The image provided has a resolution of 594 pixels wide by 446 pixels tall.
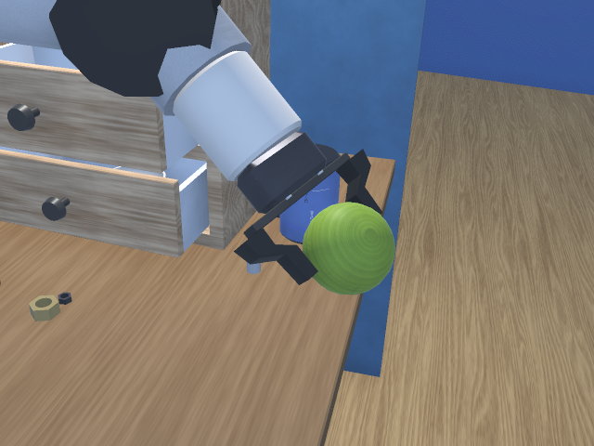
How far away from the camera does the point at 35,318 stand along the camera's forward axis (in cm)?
62.0

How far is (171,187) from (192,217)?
0.072 m

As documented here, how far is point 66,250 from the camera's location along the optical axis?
2.436 feet

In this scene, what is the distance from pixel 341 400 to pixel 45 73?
1058 mm

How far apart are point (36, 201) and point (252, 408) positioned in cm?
38.4

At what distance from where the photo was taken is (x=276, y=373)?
566mm

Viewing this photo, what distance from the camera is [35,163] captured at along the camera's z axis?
0.701 meters

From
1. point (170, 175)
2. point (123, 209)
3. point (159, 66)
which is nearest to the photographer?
point (159, 66)

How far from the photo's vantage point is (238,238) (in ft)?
2.557

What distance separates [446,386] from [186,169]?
3.115ft

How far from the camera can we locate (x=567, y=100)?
3566 millimetres

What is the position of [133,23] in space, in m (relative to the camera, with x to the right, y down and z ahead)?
(-0.104, -0.126, 0.388)

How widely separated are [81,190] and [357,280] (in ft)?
1.358

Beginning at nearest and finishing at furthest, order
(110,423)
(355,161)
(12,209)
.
(355,161) < (110,423) < (12,209)

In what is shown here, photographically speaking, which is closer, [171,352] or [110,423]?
[110,423]

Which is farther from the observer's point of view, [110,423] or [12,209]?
[12,209]

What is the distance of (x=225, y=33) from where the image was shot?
0.408m

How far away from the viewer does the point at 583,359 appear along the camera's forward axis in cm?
158.7

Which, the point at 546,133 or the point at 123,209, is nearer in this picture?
the point at 123,209

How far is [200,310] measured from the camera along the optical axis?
64.5 centimetres

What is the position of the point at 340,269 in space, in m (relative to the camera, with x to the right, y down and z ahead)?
(0.029, 0.031, 0.405)

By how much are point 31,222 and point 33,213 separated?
0.052 ft

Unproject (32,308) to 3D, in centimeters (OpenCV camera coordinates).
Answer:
(-26.7, 8.6, 61.9)
